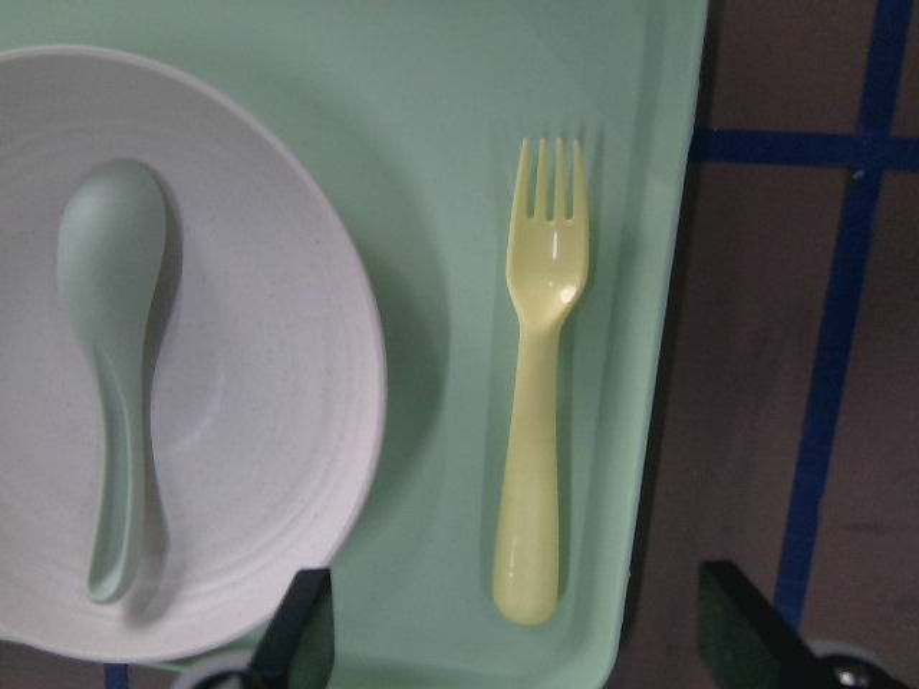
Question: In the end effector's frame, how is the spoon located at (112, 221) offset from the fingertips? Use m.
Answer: left: 0.123 m, then up: 0.092 m, then forward: 0.059 m

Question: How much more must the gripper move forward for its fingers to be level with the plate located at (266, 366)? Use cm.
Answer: 7.0 cm

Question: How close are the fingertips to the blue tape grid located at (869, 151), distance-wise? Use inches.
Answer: 6.4 in

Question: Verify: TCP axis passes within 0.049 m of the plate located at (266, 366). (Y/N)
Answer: N

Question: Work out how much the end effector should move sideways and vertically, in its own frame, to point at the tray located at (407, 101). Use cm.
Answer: left: 3.0 cm, then up: 13.0 cm

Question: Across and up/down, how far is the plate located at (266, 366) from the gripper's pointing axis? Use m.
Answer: left: 0.079 m, then up: 0.044 m

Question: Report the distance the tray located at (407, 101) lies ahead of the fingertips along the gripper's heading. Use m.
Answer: 0.065 m

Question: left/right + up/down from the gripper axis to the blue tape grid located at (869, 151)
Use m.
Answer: right: 0.109 m, then up: 0.112 m

